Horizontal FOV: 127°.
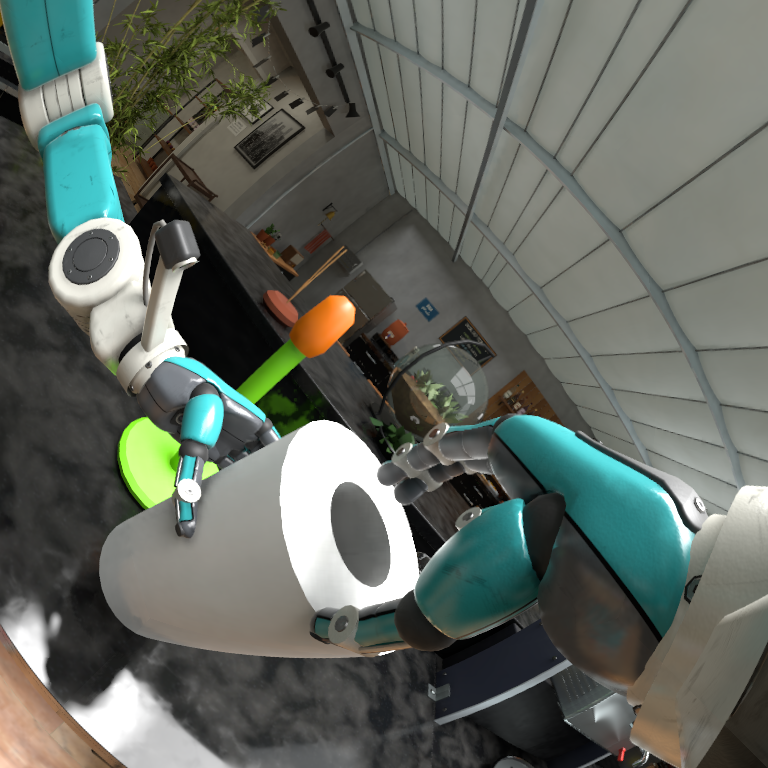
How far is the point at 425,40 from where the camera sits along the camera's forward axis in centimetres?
138.0

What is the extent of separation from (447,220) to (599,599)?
4.407 m

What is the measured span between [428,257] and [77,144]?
4.892 m

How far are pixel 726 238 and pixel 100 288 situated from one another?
68.72 inches

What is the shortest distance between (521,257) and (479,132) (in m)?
1.311

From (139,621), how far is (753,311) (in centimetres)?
193.2

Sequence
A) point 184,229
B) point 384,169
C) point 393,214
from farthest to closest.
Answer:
point 393,214, point 384,169, point 184,229

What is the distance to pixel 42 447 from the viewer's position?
21.4 centimetres

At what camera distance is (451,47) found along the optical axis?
51.44 inches

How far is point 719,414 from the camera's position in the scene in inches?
57.16

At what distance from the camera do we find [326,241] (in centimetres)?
476.5

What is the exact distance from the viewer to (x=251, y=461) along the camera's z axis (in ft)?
0.418

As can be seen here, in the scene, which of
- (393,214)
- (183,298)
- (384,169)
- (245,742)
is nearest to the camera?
(245,742)

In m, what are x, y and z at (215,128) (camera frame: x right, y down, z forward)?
(-2.020, -3.063, 3.016)

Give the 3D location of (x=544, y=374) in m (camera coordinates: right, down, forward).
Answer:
(2.265, -0.134, 4.538)

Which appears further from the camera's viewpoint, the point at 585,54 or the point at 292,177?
the point at 292,177

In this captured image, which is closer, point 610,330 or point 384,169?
point 610,330

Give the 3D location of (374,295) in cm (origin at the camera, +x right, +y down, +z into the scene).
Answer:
(-11.6, -108.4, 415.2)

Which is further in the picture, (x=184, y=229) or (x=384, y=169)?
(x=384, y=169)

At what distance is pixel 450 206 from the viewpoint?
11.376ft

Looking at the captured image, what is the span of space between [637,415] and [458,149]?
9.427 ft

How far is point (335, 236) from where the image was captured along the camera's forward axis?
4.811 meters

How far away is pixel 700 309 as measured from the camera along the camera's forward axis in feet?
4.008
